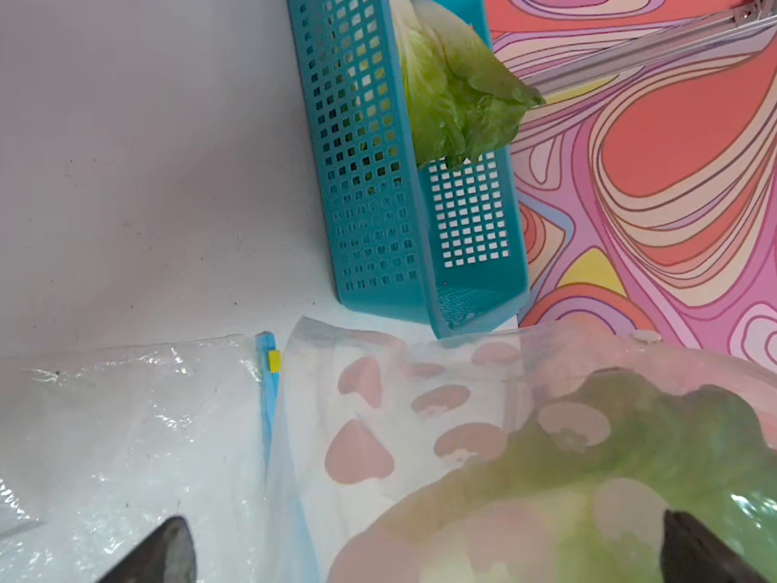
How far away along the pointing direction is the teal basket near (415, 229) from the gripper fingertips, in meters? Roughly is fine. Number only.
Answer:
0.26
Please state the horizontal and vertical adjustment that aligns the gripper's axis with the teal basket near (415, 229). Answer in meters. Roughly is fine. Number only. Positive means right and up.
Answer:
-0.01, -0.05
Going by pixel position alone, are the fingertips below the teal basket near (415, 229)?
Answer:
yes
